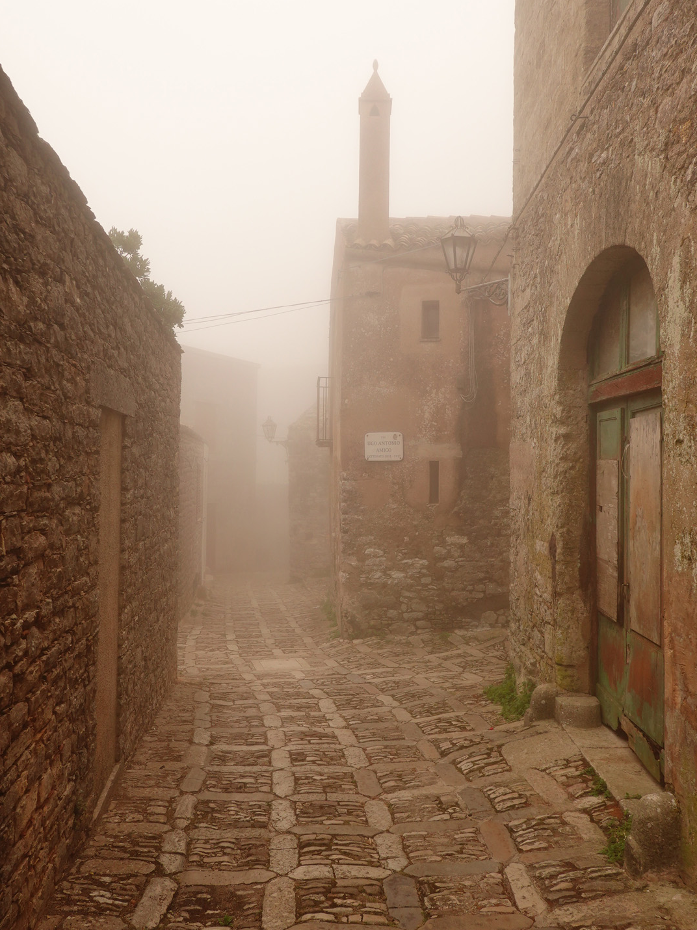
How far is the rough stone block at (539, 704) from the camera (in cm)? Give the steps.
Edge pixels: (554, 684), (525, 725)
Physical size ~ 34.2 cm
Size in the image = sqrt((554 - 525)**2 + (725 - 684)**2) = 50 px
Focal length ~ 770 px
Depth = focal length * physical size / size in the image = 770 * 34.2 / 50 = 526.7 cm
